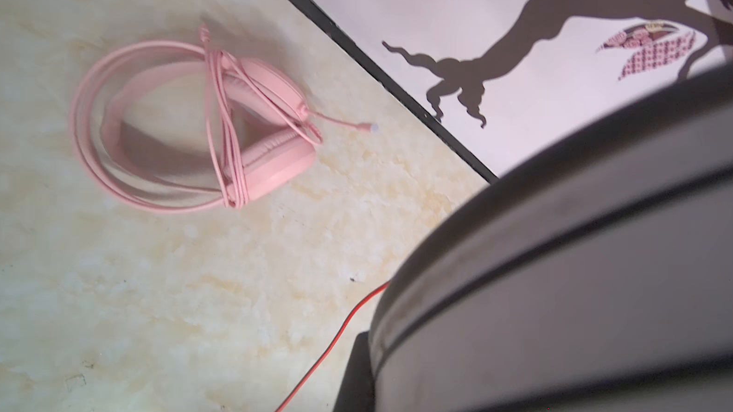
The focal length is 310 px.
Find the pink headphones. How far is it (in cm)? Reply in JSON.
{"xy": [247, 83], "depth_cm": 31.8}
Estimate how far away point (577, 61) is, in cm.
42.9
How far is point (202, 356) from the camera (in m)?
0.356
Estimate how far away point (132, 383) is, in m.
0.319
